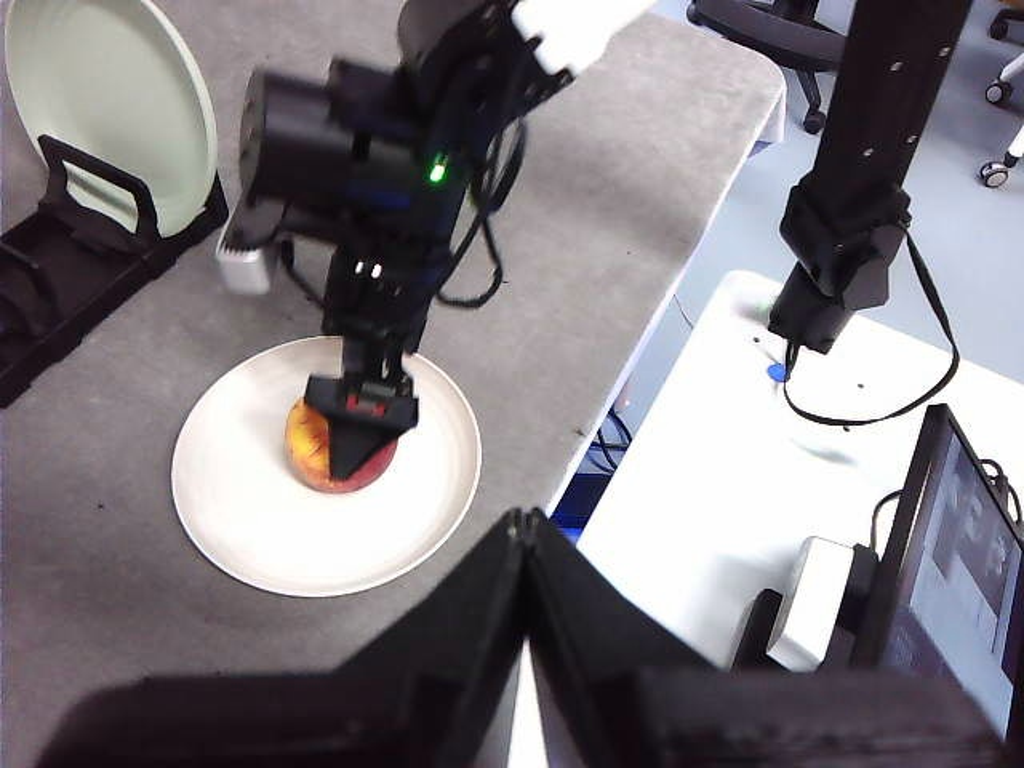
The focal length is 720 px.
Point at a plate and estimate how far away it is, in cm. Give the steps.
Pixel: (242, 530)
Edge pixels: (177, 438), (470, 500)
Span in the image = √((470 − 177)² + (500 − 438)²) = 299 px
Actual span ≈ 20.4 cm
Depth = focal length × actual span ÷ span in the image = 720 × 20.4 ÷ 299 = 49.1 cm
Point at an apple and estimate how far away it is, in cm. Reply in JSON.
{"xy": [320, 456], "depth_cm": 47.0}
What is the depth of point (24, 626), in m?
0.435
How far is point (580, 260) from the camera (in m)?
0.656
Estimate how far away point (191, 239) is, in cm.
60.6
